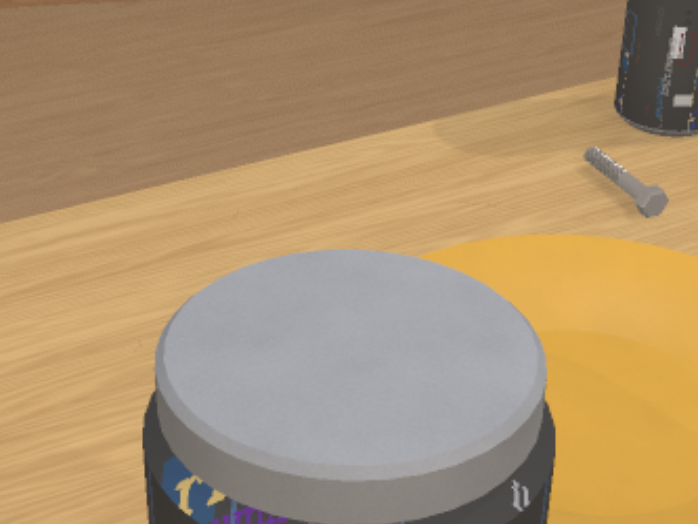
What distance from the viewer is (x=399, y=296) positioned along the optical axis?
1.043 ft

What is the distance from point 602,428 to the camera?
51.1 cm

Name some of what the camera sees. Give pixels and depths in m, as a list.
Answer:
- bolt (642, 193): 0.644 m
- plate (675, 397): 0.528 m

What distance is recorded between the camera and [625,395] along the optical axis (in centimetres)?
52.8

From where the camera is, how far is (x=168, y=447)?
0.297 m

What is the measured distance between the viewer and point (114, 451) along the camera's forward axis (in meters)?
0.501

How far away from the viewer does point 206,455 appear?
0.279 m

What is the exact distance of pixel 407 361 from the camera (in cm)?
29.7

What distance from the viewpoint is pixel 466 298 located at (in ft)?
1.042
